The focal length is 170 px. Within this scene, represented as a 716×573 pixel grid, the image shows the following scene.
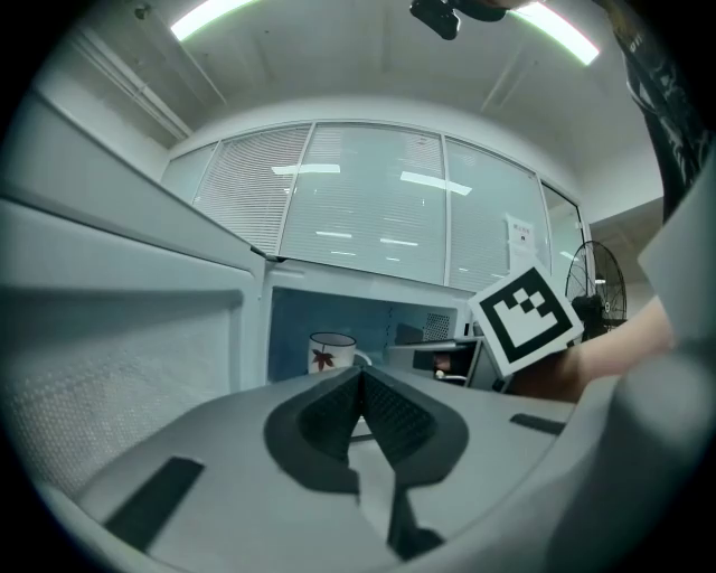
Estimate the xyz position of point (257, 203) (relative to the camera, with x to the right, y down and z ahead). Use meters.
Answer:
(-0.749, -0.614, 1.072)

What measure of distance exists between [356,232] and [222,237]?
3.243 feet

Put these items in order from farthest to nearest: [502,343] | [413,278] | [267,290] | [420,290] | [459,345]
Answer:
[413,278]
[420,290]
[267,290]
[459,345]
[502,343]

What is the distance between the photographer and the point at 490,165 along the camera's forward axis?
1042mm

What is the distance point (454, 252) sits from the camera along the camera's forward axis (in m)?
1.00

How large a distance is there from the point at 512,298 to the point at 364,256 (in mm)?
931

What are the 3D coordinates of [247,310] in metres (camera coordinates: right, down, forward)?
(-0.095, 0.022, 0.129)

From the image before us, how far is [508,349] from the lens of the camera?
89 mm

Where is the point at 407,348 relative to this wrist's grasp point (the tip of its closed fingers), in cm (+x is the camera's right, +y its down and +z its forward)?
(4.5, 1.5, 6.2)

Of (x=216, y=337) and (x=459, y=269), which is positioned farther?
(x=459, y=269)

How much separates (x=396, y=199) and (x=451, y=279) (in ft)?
2.05

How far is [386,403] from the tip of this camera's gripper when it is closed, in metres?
0.03

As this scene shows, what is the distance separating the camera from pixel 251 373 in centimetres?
13.8

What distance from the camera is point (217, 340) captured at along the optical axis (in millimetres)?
98

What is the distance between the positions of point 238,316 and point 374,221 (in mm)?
1020

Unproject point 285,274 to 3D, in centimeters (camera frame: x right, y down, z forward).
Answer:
(-8.1, -1.2, 17.8)

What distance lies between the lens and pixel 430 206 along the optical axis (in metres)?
1.02

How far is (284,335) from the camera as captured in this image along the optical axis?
40.0 cm

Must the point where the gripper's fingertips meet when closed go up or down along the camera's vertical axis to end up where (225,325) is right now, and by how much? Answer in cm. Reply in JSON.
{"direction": "up", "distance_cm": 2.3}

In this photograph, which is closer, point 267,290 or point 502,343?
point 502,343

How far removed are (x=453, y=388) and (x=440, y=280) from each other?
3.353ft

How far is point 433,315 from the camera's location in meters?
0.31

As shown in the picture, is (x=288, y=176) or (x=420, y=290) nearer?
(x=420, y=290)

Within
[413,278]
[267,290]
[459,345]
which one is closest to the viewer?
[459,345]

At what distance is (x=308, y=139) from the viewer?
1.10 m

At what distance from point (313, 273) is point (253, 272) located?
0.224ft

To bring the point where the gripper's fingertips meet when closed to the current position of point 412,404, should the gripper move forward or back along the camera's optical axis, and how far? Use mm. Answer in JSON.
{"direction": "back", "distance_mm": 45}
